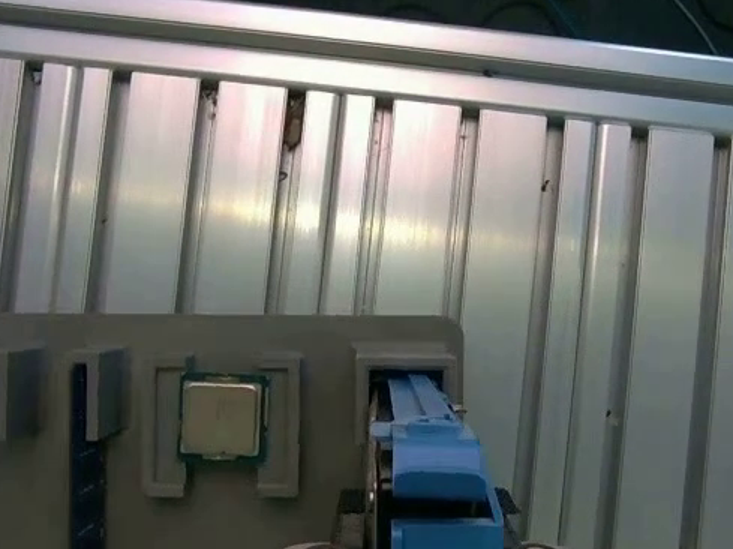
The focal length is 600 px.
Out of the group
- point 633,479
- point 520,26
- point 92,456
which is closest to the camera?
point 92,456

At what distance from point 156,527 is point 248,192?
15.0 centimetres

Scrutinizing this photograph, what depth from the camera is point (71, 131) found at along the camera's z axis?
27.4 centimetres

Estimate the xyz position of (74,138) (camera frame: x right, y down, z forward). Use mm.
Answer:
(-133, -62, 273)

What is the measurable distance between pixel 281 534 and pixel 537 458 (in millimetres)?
118

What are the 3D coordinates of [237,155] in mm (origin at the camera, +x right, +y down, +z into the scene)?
(-58, -54, 272)

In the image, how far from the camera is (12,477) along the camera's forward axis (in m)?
0.25

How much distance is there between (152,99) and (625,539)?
29.5 cm

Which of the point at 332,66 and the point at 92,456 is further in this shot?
the point at 332,66

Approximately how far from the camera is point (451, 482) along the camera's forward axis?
0.11 metres

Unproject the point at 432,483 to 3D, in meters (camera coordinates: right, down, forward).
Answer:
(0.013, 0.040, 0.113)

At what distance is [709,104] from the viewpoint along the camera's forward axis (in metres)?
0.27

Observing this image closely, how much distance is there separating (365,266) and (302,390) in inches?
2.47

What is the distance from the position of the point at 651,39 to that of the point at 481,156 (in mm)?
1090

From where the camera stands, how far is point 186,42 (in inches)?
10.80

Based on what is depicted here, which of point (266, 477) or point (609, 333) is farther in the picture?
point (609, 333)

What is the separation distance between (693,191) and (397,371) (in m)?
0.17

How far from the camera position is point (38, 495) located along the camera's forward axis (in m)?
0.25

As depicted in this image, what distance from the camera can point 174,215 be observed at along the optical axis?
27.1 cm

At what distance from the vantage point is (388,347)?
0.773ft

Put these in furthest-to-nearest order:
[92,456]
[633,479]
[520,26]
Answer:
[520,26] > [633,479] > [92,456]

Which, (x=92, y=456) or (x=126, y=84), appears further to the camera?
(x=126, y=84)

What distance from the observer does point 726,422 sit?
268 mm
